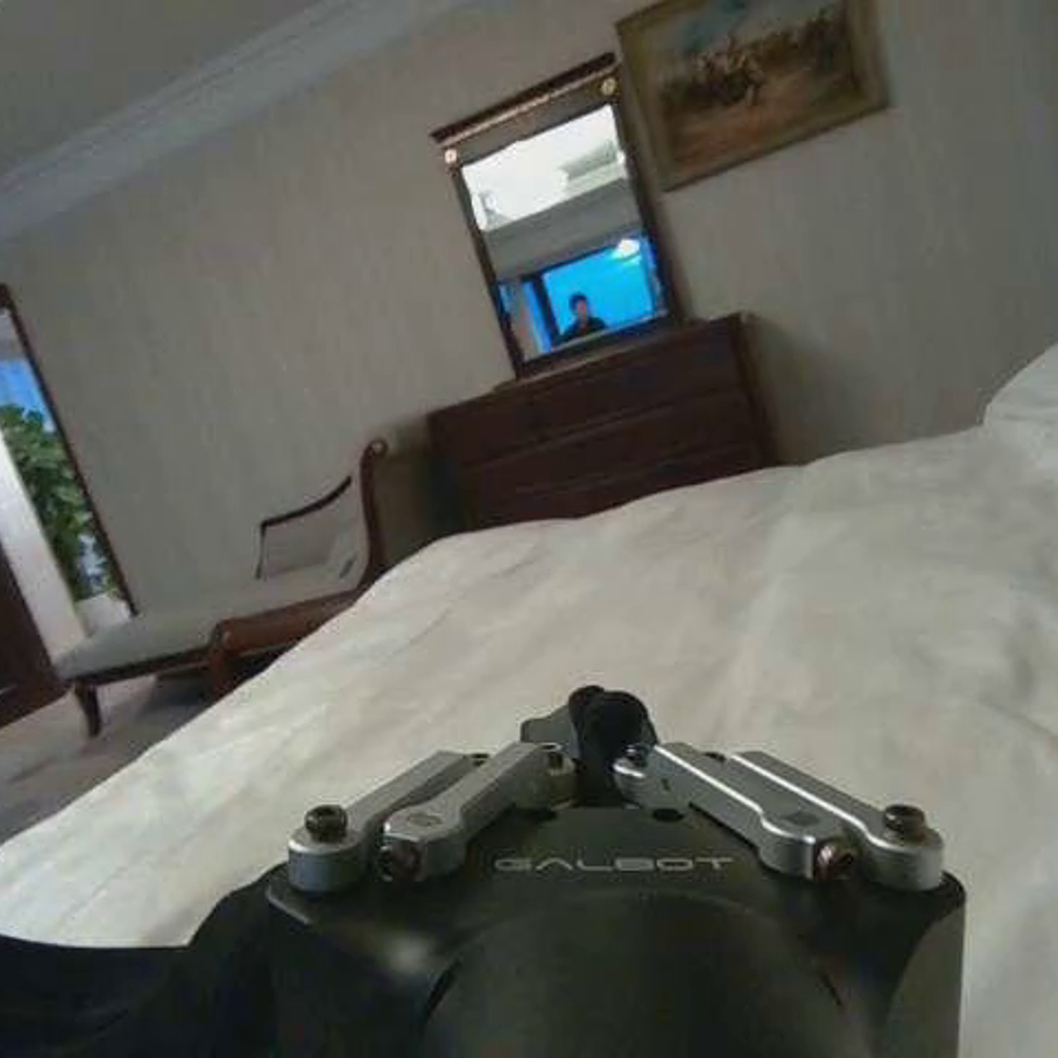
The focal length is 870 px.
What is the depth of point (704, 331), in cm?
276.7
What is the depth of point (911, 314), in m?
3.047
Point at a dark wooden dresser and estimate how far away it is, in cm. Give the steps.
Position in the image: (635, 419)
Edge pixels: (447, 470), (754, 388)
Apparent size = sqrt((754 - 447)^2 + (470 - 388)^2) = 318 px
Real size ≈ 111.1 cm
Depth = focal length * real size / apparent size = 870 * 111.1 / 318 = 304.0 cm
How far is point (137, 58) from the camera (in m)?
3.225
